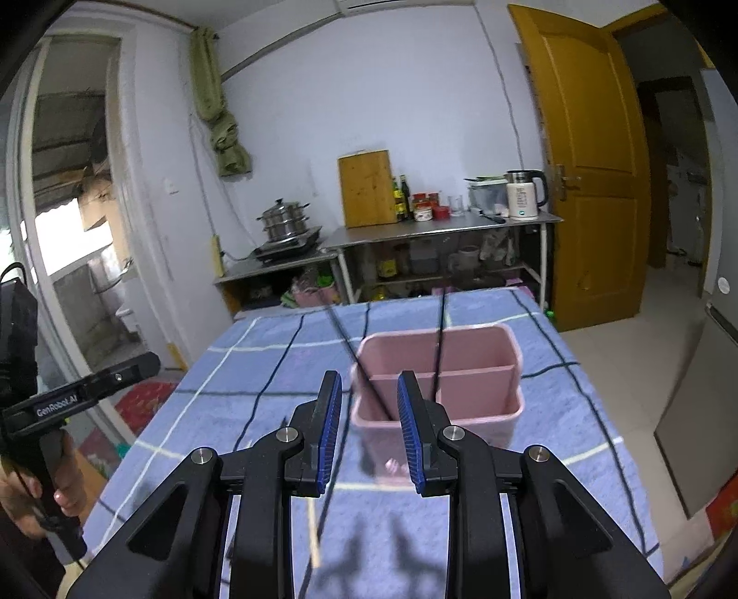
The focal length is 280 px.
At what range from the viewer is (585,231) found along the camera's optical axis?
3.818ft

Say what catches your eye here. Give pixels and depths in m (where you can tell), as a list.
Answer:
- orange door [595, 175]
- wooden chopstick [314, 530]: 0.228 m

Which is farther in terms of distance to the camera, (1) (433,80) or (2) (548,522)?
(1) (433,80)

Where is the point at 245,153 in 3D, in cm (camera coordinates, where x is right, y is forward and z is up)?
(-79.7, 152.6, 102.5)

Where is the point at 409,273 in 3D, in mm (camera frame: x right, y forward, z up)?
(253, 1667, 214)

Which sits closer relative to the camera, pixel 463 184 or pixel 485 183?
pixel 485 183

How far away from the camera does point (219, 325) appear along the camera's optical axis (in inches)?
57.92

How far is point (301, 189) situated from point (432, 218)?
32.76 inches

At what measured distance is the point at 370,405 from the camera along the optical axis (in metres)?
0.261

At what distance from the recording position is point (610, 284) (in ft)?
4.158

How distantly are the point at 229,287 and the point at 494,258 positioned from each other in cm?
155.2

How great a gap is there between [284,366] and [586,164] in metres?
1.638

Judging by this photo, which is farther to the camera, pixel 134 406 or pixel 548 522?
pixel 134 406

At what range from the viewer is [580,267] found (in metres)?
1.256

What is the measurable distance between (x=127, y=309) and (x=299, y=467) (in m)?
2.832

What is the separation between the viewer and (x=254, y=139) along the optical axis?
1.505 meters

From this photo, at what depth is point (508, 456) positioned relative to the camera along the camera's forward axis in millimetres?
68

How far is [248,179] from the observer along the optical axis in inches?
64.37
